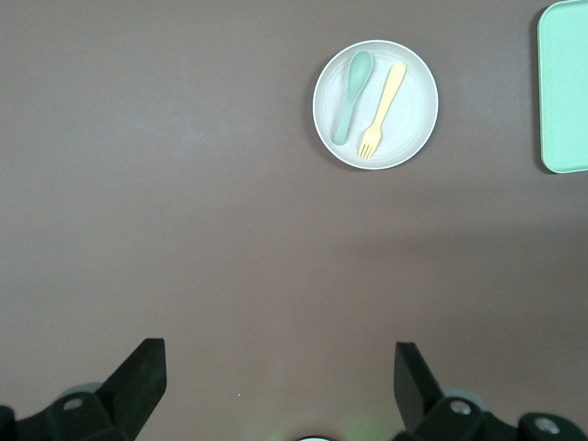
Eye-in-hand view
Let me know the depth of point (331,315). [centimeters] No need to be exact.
Roughly 69 cm from the viewpoint.
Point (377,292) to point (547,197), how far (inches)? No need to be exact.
Close to 13 in.
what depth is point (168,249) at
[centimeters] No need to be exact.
I'd say 69 cm.
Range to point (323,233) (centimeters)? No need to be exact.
Somewhere near 67 cm.
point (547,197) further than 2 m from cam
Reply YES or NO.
NO
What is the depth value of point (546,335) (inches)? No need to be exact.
Around 27 in.
